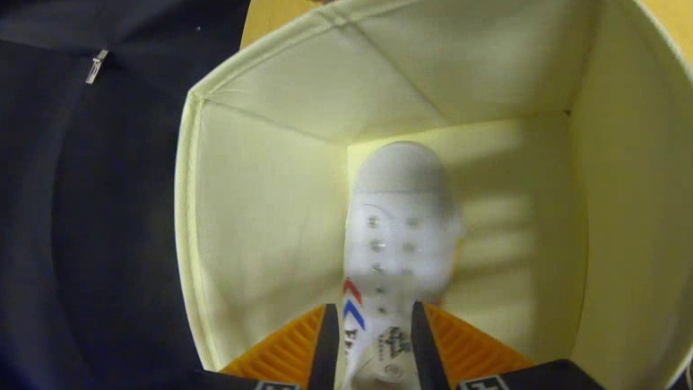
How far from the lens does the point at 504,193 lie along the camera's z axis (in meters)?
0.205

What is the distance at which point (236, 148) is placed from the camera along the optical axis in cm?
15.9

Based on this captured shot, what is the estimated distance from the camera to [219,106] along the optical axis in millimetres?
147

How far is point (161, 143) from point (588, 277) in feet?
2.767

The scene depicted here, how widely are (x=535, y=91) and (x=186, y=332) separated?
87.1 centimetres

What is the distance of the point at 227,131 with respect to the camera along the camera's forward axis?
6.02 inches

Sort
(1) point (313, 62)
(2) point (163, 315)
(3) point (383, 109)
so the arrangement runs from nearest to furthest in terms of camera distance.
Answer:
1. (1) point (313, 62)
2. (3) point (383, 109)
3. (2) point (163, 315)

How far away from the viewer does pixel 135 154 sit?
1.923ft

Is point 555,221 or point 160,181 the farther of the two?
point 160,181

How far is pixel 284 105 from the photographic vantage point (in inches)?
6.41

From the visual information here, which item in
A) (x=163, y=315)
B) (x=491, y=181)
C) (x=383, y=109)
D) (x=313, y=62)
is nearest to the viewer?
(x=313, y=62)

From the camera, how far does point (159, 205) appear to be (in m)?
0.625

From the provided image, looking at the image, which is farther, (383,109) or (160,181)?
(160,181)

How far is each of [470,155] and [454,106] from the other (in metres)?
0.057

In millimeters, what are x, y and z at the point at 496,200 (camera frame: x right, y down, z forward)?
(116, 5, 208)

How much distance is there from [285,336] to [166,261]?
26.40 inches

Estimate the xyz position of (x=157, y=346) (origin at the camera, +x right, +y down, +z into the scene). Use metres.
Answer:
(-0.505, 0.444, 0.544)

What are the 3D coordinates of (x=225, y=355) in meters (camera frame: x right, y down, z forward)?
(-0.068, 0.098, 0.127)

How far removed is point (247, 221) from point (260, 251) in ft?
0.074

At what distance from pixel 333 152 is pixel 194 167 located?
0.422 ft

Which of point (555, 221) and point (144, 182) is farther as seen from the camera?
point (144, 182)

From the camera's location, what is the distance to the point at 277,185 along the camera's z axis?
0.187m

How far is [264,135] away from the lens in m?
0.179
